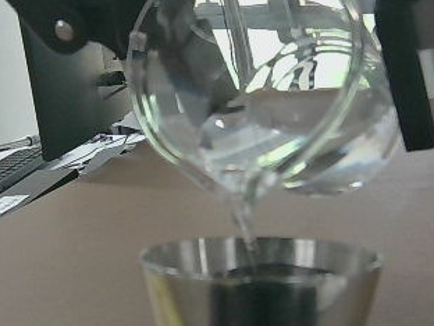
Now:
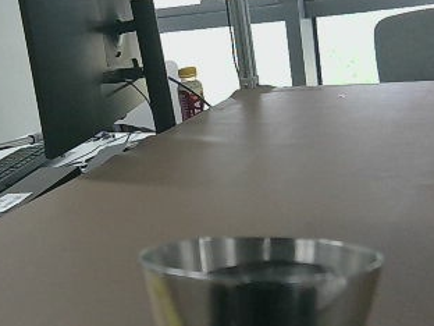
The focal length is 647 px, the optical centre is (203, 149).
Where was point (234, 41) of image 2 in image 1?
[232, 42]
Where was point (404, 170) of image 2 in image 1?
[402, 173]
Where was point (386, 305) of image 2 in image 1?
[384, 309]
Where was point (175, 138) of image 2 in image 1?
hidden
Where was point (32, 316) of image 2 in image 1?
[29, 320]
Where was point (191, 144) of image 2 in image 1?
hidden
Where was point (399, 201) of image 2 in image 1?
[398, 204]
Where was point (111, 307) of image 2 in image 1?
[109, 310]
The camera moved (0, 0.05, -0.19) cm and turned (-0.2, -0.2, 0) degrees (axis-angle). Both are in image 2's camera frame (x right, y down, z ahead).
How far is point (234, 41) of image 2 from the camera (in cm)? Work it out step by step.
Match in image 1: (232, 42)
Lens distortion: small
With the camera's turn undone = (232, 42) rotated by (0.2, 0.2, 0) degrees = (234, 40)
Disparity in y = 40 - 41 = -1 px, too small to triangulate
Depth by eye: about 137.7 cm
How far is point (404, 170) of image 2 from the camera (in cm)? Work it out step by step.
Match in image 1: (402, 173)
Lens distortion: small
With the camera's turn undone = (402, 173) rotated by (0.2, 0.2, 0) degrees = (404, 171)
Disparity in y = 171 - 170 = 1 px, too small to triangulate
Depth by eye: about 77.8 cm
